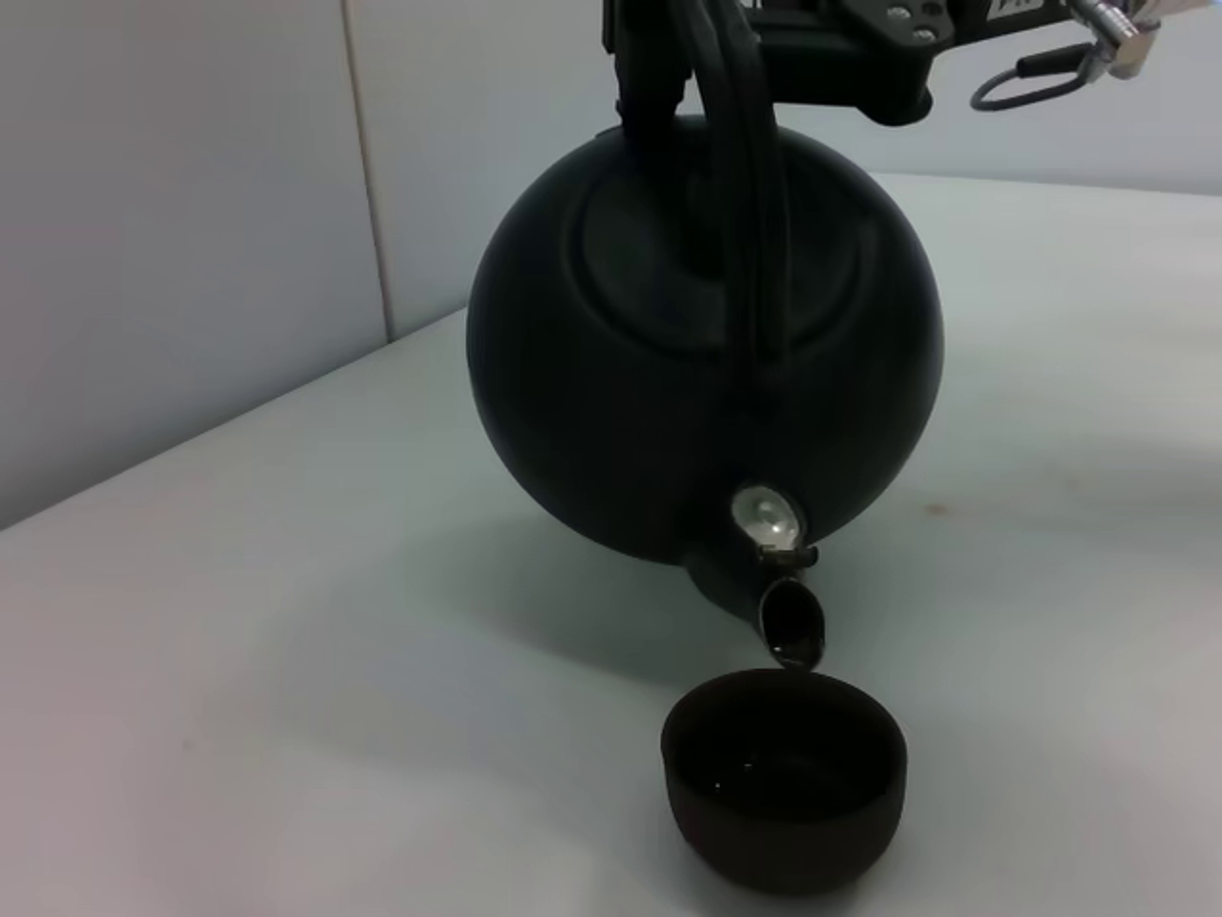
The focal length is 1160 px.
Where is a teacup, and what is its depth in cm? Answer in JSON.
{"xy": [785, 782], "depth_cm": 26.5}
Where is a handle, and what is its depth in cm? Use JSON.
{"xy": [734, 209], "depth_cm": 23.9}
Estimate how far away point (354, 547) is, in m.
0.388
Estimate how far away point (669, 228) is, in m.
0.271
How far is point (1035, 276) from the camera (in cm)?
59.5
